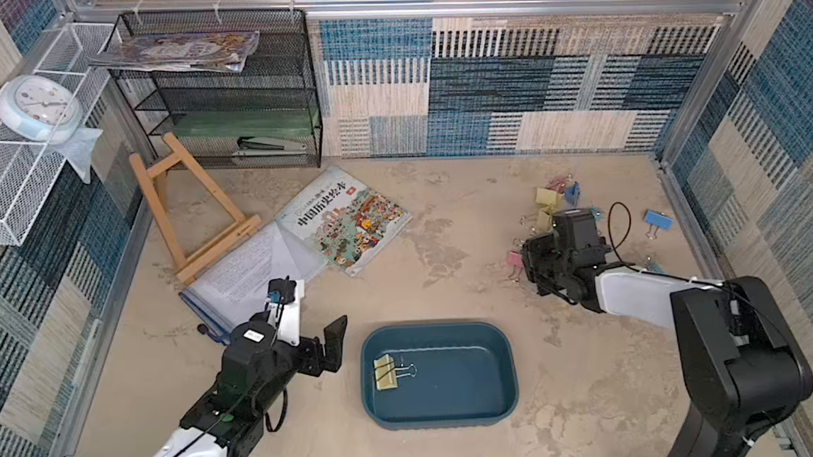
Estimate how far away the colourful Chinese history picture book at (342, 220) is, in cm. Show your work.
Real size ≈ 19.2 cm
Edges: (310, 251), (373, 188)
Apparent size = √((373 - 310)² + (251 - 188)²) = 89 px
Focal length ≈ 540 px
Distance = focal length · real size / apparent size = 540 · 19.2 / 89 = 116.5 cm
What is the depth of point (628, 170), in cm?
122.0
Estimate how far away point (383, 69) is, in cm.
109.1
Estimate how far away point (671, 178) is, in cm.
124.4
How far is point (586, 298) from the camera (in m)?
0.746
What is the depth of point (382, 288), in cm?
103.1
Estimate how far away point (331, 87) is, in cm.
111.7
